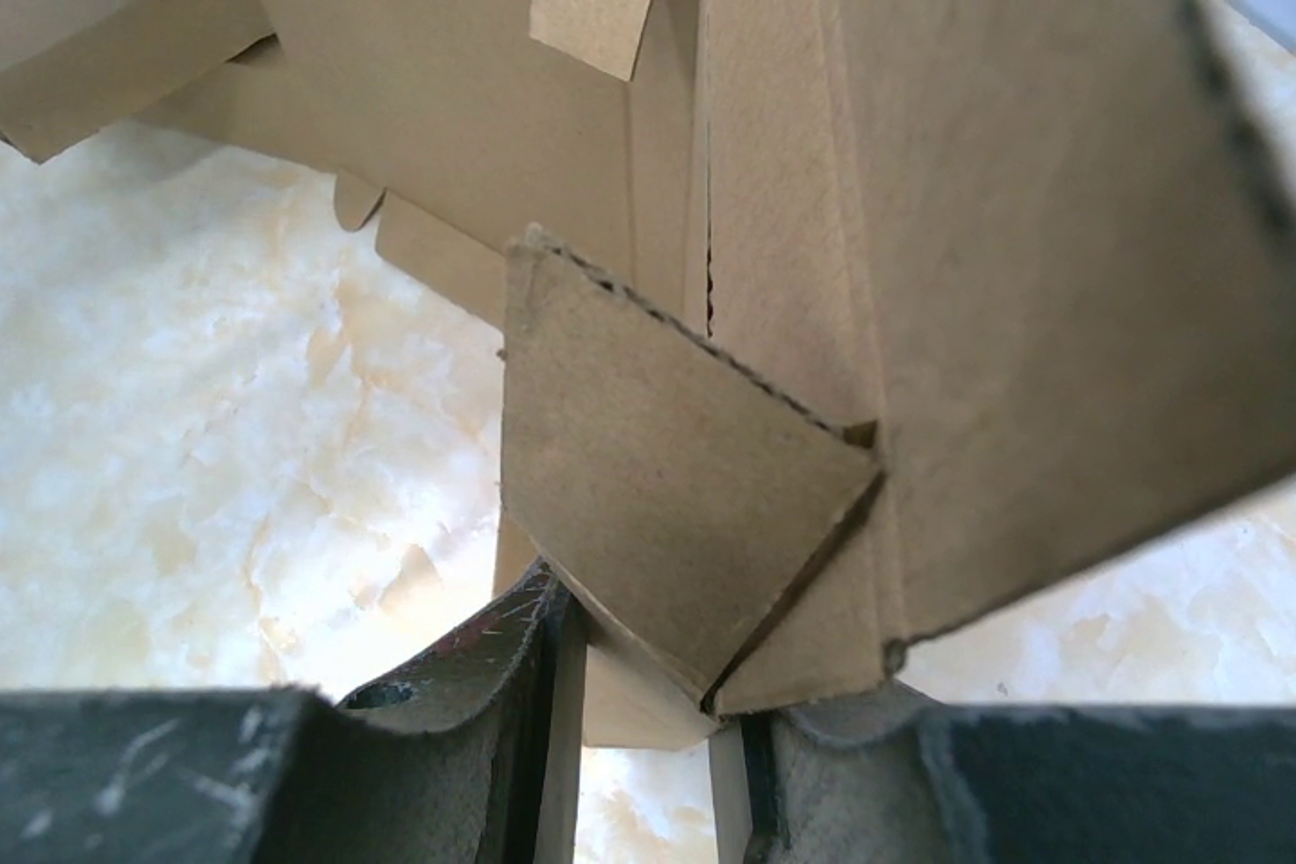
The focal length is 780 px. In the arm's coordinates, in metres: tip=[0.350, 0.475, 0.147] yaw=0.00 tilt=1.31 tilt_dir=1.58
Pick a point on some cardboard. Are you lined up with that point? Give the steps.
Cardboard: pixel (661, 521)
Spot straight below the gripper: (649, 544)
Error right in the picture ≈ 0.004 m
Error up in the picture ≈ -0.020 m, after correcting for the viewing angle (in raw pixels, the point is above the landing spot)
Picture right, in the arm's axes = (cos(yaw), sin(yaw)) = (cos(0.00), sin(0.00)) = (1.000, 0.000)
Picture up, in the arm's axes = (-sin(yaw), cos(yaw)) = (0.000, 1.000)
Move = error right * picture right + error up * picture up = 0.004 * (1.000, 0.000) + (-0.020) * (0.000, 1.000) = (0.004, -0.020) m
Goal = tip + move = (0.350, 0.475) + (0.004, -0.020) = (0.354, 0.455) m
Distance to move = sqrt(0.004^2 + (-0.020)^2) = 0.02040 m
Lined up (within 0.02 m)? 0.02040 >= 0.02, so no
